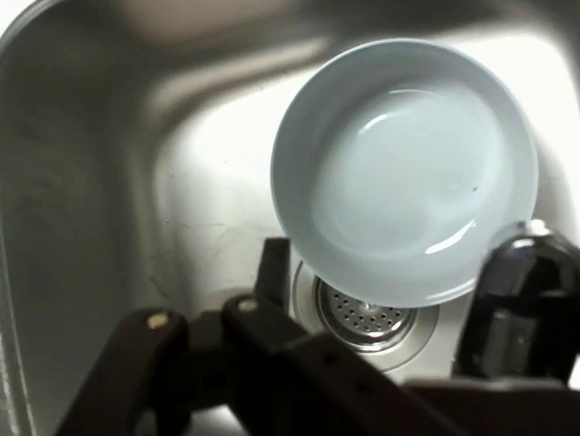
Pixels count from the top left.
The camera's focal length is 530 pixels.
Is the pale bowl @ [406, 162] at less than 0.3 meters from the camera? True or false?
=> false
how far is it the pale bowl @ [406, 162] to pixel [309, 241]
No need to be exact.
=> approx 0.10 meters
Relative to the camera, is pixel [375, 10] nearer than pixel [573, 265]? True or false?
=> false
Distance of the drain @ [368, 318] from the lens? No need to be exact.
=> Looks like 0.44 meters.
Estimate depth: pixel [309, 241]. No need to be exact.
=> The depth is 0.40 meters.
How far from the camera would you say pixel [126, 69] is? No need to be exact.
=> Estimated at 0.44 meters.
